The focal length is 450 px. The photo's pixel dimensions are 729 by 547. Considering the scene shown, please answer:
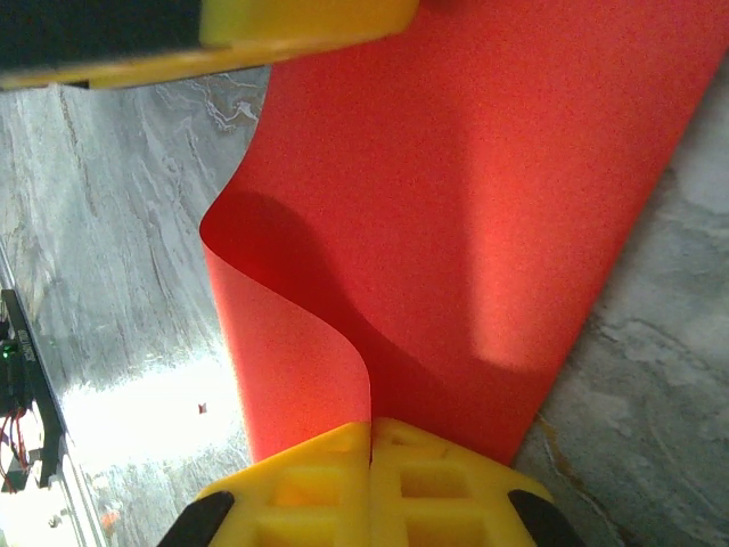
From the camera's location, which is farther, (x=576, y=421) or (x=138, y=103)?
(x=138, y=103)

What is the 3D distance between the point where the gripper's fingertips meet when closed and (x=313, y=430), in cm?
2.2

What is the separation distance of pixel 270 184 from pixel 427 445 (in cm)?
7.5

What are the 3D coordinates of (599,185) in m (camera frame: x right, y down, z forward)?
(0.033, -0.013, 0.063)

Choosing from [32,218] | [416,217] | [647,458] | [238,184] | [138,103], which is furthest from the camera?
[32,218]

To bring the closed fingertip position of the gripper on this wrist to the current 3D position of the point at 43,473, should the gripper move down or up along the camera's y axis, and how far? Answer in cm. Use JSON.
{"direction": "down", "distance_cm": 11.8}

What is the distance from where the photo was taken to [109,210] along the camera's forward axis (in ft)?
0.722

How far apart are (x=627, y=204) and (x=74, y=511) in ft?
1.263

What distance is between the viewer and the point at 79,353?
0.905ft

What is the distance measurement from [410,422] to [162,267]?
0.130 metres

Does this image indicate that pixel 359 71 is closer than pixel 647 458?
No

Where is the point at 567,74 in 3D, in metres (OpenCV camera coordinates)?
(0.029, -0.029, 0.064)

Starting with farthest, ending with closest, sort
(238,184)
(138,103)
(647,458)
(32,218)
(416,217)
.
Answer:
(32,218) → (138,103) → (238,184) → (416,217) → (647,458)

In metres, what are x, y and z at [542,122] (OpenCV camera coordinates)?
(0.027, -0.023, 0.067)

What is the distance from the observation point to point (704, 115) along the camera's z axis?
0.056 metres

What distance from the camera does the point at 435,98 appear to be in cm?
8.0

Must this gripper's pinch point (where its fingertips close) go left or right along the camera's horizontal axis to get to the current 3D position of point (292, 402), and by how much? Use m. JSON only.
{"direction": "left", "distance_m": 0.020}

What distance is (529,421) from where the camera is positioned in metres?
0.073

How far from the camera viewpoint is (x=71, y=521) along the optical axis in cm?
31.4

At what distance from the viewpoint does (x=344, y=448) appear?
7.8cm

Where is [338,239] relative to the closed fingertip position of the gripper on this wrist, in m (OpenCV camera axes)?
(-0.007, -0.043, 0.007)

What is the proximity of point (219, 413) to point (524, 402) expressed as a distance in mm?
111

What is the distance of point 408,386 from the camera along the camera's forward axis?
0.089m

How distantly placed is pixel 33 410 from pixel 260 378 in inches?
12.95

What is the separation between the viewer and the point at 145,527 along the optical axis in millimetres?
208

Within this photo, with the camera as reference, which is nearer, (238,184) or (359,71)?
(359,71)

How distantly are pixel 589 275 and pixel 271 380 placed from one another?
0.086m
